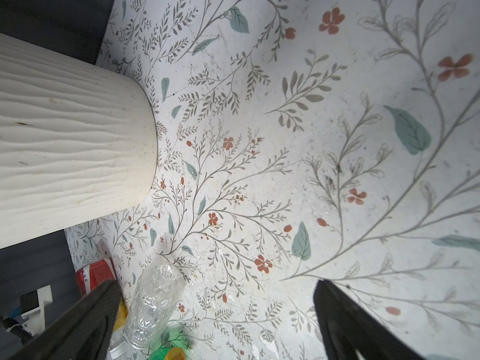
(1) What is the forward (approach-axis) distance from the jaw tips to the bottle seen at 160,281?
(A) 64 millimeters
(B) 32 millimeters
(C) 128 millimeters
(D) 16 millimeters
Solution: (C) 128 millimeters
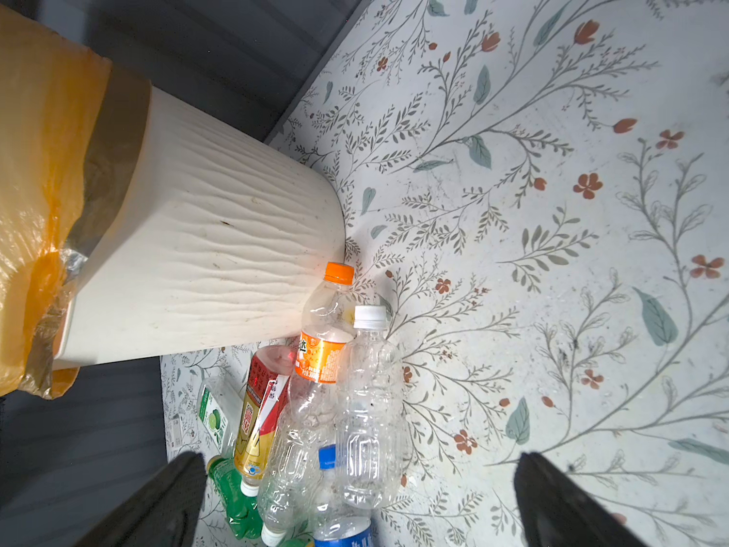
(2) What is the forward (approach-axis) distance from the jaw tips to the orange cap?
(A) 114 millimeters
(B) 243 millimeters
Solution: (B) 243 millimeters
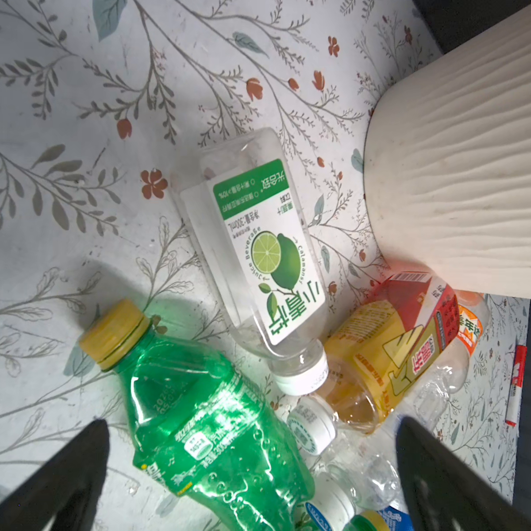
(3) What is the forward (approach-axis) distance from the jaw tips to the green bottle seen at 213,445?
(A) 25 millimeters
(B) 65 millimeters
(C) 40 millimeters
Solution: (C) 40 millimeters
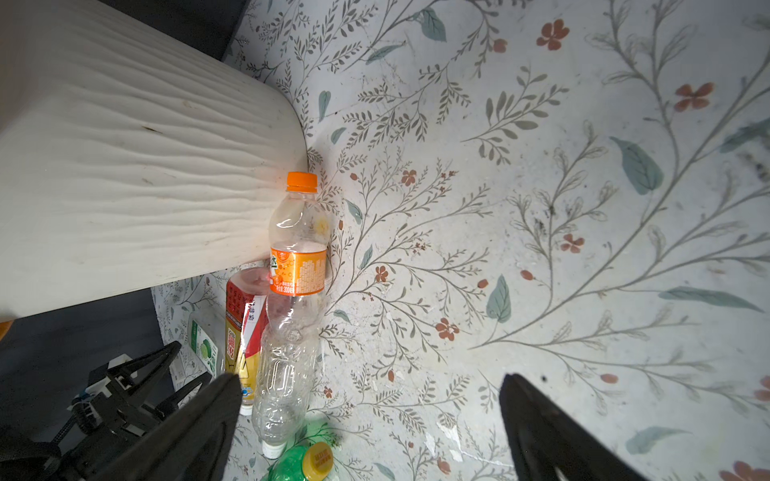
(4) What is the forward (approach-axis) distance from the jaw tips to the bottle seen at 298,221?
(A) 388 millimeters
(B) 88 millimeters
(C) 184 millimeters
Solution: (C) 184 millimeters
